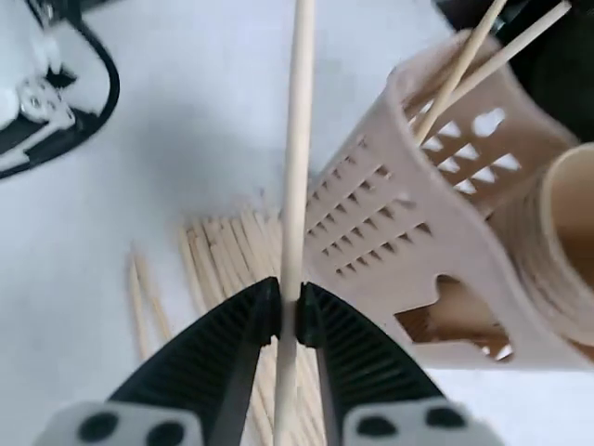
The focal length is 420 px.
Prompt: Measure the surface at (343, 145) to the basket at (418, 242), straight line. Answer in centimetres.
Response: approximately 6.1 centimetres

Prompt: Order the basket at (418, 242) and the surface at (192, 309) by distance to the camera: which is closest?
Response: the basket at (418, 242)

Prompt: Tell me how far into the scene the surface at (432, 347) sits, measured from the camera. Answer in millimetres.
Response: approximately 249 millimetres

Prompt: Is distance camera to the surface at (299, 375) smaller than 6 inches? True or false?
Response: false

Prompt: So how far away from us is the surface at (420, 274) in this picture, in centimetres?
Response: approximately 21.2 centimetres

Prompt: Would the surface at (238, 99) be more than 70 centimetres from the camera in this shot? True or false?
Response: false

